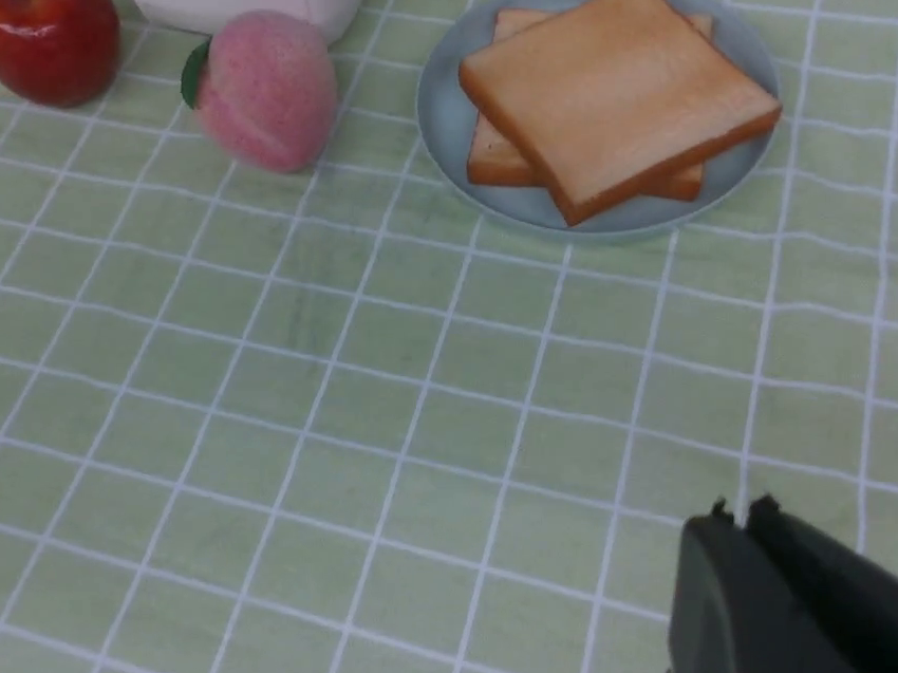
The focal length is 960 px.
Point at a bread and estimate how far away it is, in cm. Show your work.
Pixel: (610, 91)
Edges: (512, 144), (713, 46)
Size in pixels = √((713 - 512)² + (144 - 46)²) = 224 px
Physical size ≈ 11.4 cm
Distance from the camera = focal length × physical size / size in pixels = 960 × 11.4 / 224 = 48.9 cm
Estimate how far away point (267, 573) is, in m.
0.414
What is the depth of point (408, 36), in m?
0.568
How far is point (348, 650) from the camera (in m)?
0.393
